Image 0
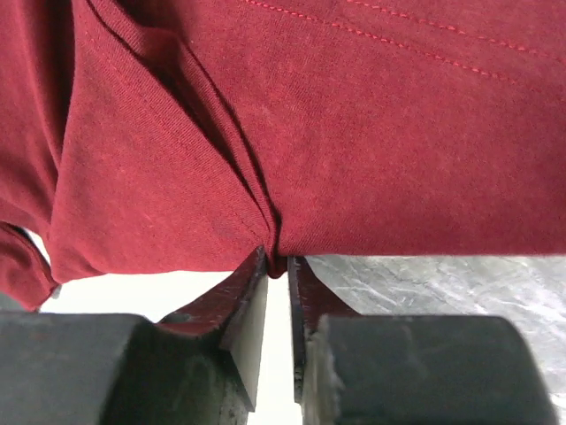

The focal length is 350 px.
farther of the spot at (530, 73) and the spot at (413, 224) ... The spot at (413, 224).
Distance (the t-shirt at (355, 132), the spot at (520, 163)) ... 5.0 cm.
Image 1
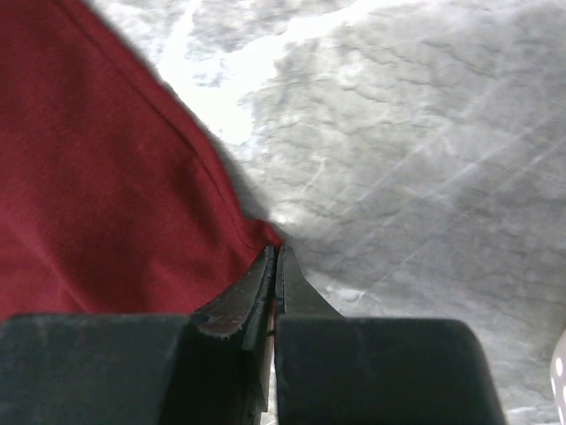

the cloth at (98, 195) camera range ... 13.2 cm.
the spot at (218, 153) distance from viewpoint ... 13.8 cm.
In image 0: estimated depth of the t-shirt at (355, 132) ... 11.7 cm.
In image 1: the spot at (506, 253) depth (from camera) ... 13.1 cm.
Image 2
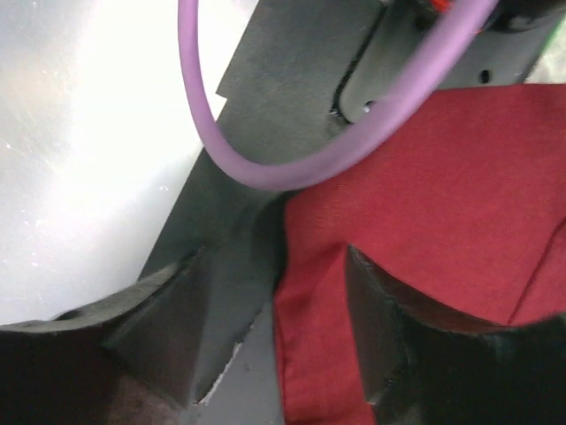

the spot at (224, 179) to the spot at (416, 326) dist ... 10.4 cm.
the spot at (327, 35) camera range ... 14.4 cm.
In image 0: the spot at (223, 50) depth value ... 12.3 cm.
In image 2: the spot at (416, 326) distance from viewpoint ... 6.6 cm.
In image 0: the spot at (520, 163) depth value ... 10.1 cm.
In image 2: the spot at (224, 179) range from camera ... 14.9 cm.
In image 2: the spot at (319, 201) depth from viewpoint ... 15.6 cm.
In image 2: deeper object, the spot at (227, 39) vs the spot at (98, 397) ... The spot at (227, 39).
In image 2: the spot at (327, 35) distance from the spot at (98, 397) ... 14.4 cm.
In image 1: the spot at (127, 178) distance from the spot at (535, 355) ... 18.8 cm.
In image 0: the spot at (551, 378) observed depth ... 11.6 cm.
